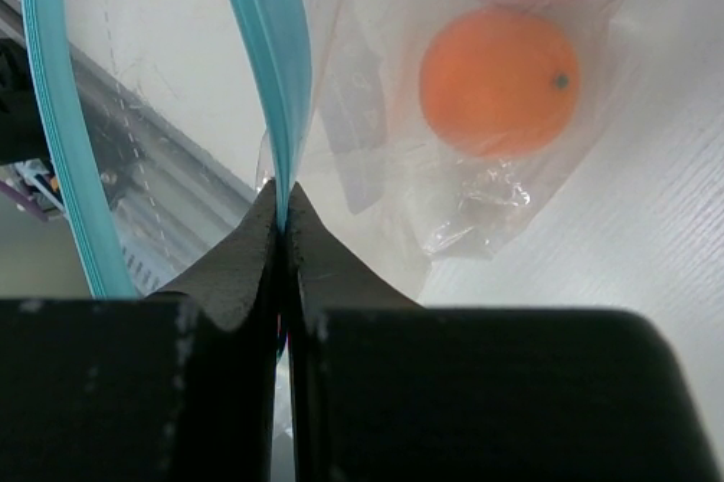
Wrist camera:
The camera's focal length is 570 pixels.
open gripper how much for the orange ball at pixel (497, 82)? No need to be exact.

It's about 9 cm across.

